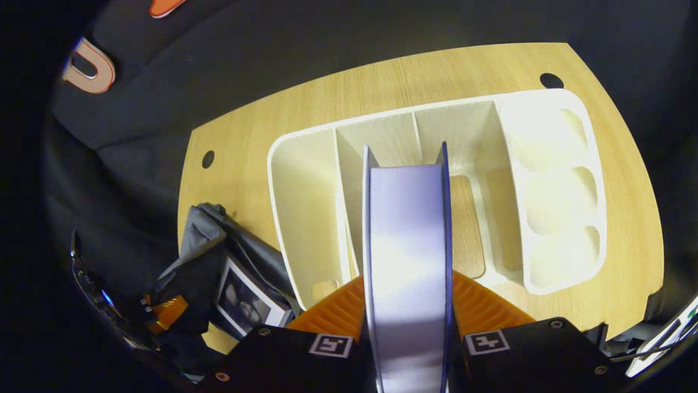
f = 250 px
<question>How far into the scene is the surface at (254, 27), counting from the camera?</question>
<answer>11.0 in.</answer>
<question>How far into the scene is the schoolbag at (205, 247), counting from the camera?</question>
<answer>15.4 in.</answer>
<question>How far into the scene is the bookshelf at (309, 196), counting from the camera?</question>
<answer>13.6 in.</answer>
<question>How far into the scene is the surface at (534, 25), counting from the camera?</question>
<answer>9.6 in.</answer>
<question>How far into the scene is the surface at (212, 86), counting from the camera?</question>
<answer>16.6 in.</answer>
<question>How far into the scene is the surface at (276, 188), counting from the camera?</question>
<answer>11.0 in.</answer>
